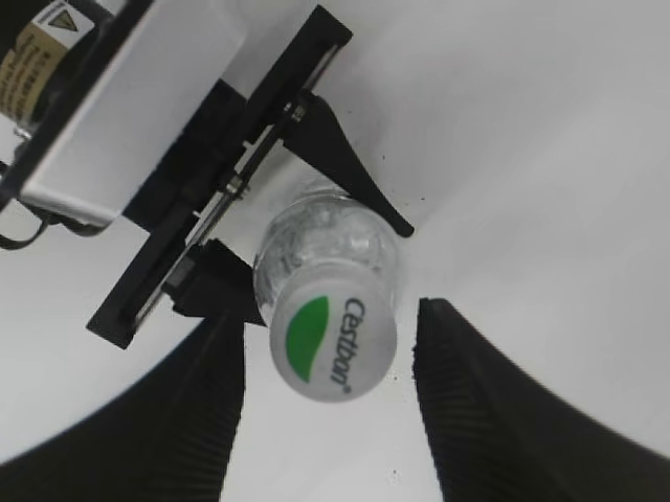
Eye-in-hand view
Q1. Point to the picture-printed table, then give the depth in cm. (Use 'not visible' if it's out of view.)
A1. not visible

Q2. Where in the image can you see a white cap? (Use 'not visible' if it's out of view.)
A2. x=333, y=331

